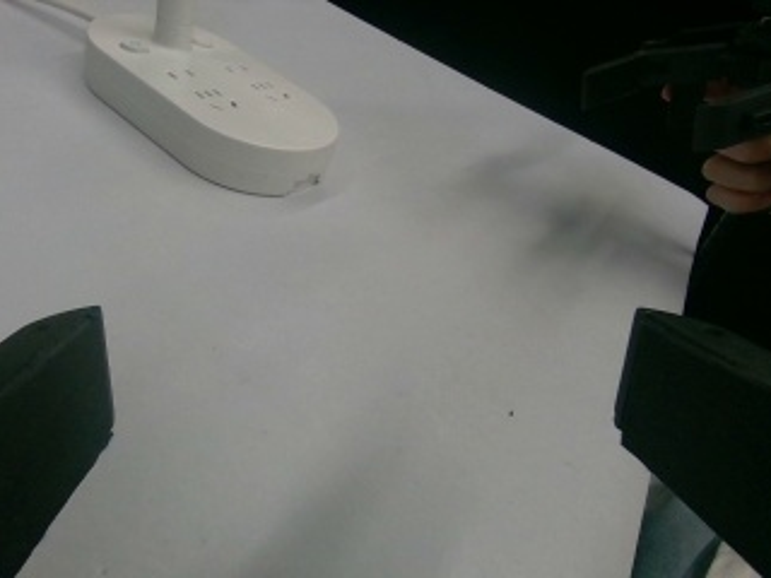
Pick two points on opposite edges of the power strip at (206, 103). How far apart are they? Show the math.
Real size ≈ 16.5 cm
Endpoints: (88, 30), (321, 175)
Apparent size = √((321 - 88)² + (175 - 30)²) = 274 px
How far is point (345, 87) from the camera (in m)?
0.446
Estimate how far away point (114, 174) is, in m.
0.263
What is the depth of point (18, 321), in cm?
18.6
